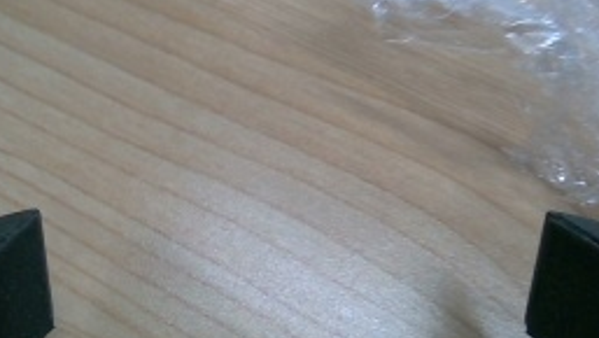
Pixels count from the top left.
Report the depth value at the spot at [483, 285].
The depth is 11.4 cm.
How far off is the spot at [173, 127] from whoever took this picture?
Close to 12.4 cm.
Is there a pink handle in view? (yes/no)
no
